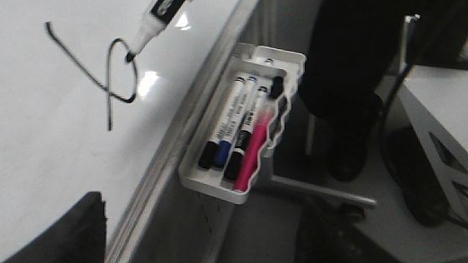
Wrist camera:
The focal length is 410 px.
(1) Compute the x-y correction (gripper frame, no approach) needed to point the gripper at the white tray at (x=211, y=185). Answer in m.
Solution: It's 0.015 m to the right and 0.169 m down.
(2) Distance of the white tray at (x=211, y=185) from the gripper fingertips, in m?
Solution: Around 0.341 m to the white tray at (x=211, y=185).
